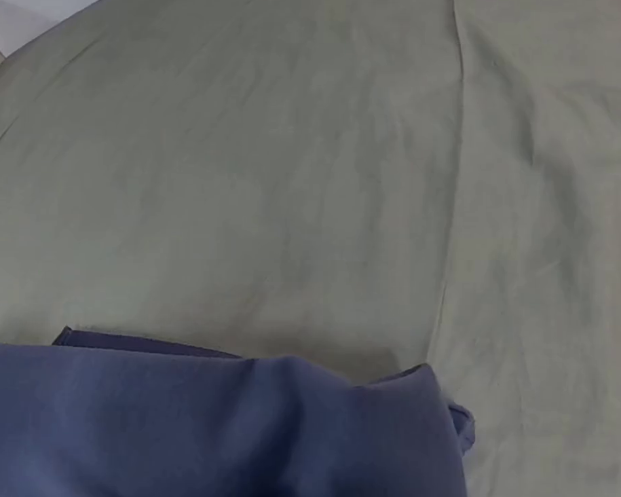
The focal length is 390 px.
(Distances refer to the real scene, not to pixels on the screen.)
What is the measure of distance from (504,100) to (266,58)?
0.175 meters

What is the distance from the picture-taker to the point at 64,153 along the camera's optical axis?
279 mm

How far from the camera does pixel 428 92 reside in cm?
22.4

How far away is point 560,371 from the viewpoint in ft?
0.391

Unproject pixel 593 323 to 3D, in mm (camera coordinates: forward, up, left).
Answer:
(127, -22, -114)

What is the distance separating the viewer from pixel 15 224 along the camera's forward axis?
0.240 meters

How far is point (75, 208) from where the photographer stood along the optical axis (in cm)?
22.6

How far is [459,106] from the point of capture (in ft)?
0.695

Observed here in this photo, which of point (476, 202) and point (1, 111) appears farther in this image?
point (1, 111)

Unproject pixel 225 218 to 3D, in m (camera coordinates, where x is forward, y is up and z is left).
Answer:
(0.188, 0.015, 0.041)

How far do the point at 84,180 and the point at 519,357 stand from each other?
0.277 meters

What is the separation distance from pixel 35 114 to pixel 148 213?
0.321 meters

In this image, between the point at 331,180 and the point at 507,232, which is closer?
the point at 507,232

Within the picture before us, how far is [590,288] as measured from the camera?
136mm

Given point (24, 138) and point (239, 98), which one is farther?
point (24, 138)

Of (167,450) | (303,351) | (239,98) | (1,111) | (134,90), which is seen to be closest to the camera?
(167,450)

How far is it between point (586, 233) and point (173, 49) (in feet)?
1.244

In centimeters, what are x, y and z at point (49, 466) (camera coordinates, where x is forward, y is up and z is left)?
(9.9, -7.3, 9.3)

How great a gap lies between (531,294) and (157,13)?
574mm

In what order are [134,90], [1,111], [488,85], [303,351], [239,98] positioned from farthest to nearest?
[1,111]
[134,90]
[239,98]
[488,85]
[303,351]

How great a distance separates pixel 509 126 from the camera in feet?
0.646

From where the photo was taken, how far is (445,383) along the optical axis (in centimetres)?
12.4

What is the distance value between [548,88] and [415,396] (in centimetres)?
22.6
